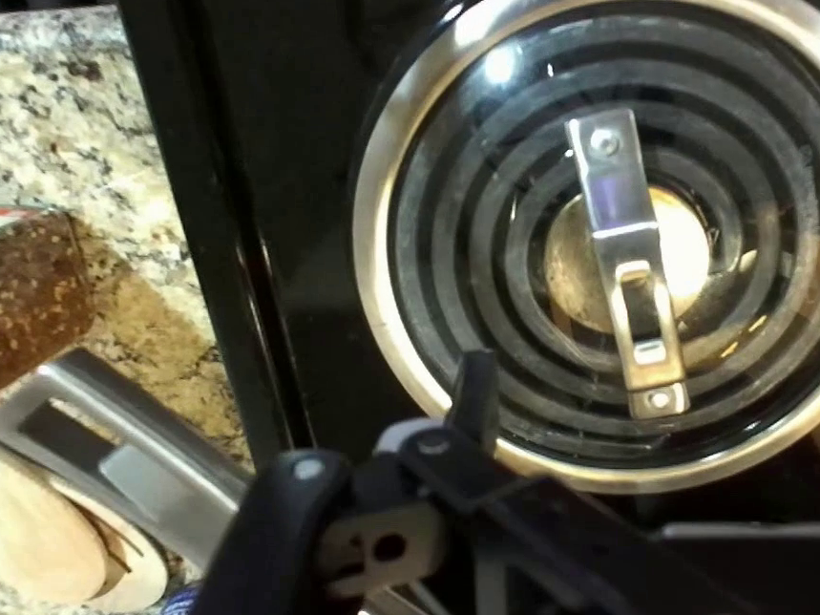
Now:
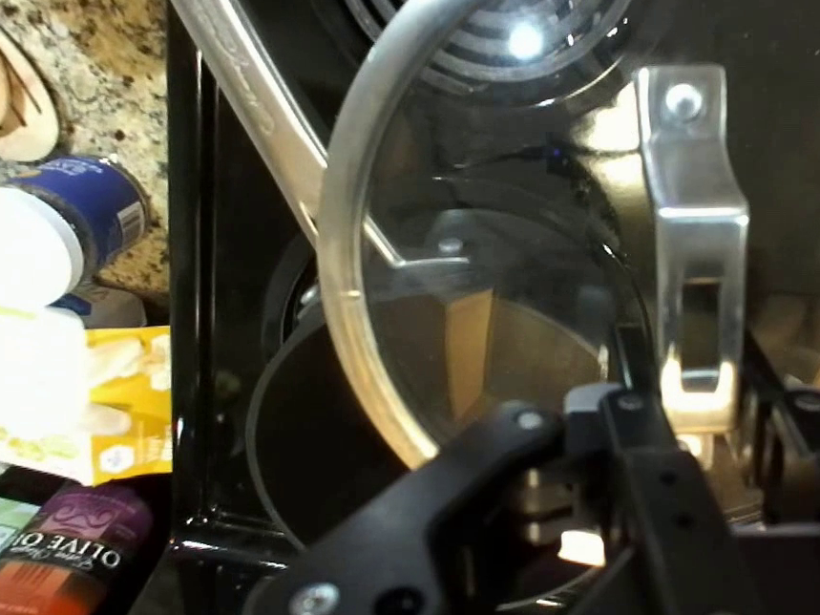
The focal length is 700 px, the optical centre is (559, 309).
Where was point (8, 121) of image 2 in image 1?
[111, 573]
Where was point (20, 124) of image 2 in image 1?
[124, 571]
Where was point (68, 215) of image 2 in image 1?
out of view
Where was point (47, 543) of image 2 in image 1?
out of view
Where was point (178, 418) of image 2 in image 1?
out of view
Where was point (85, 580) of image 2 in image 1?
out of view
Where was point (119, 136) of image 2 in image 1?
hidden
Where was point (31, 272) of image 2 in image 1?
out of view
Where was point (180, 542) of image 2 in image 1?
out of view
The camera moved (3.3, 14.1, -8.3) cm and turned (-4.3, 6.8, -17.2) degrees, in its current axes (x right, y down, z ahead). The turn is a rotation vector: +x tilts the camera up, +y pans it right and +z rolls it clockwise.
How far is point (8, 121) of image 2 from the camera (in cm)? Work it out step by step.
Same point in image 1: (111, 573)
Lens distortion: small
With the camera's turn undone = (111, 573) rotated by (4.3, -6.8, 17.2) degrees = (-62, 371)
Shift in y = 371 - 121 = 250 px
Pixels from centre = 371 - 309 = 62 px
Depth = (focal length * move down - pixels from centre * move ahead) / shift = (700 * 14.1 - 62 * (-8.3)) / 250 = (9870 - (-514.6)) / 250 = 10384.6 / 250 = 41.5 cm
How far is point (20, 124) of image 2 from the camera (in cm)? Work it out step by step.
Same point in image 1: (124, 571)
Lens distortion: small
With the camera's turn undone = (124, 571) rotated by (4.3, -6.8, 17.2) degrees = (-47, 373)
Shift in y = 373 - 124 = 249 px
Pixels from centre = 373 - 309 = 64 px
Depth = (focal length * move down - pixels from centre * move ahead) / shift = (700 * 14.1 - 64 * (-8.3)) / 249 = (9870 - (-531.2)) / 249 = 10401.2 / 249 = 41.8 cm
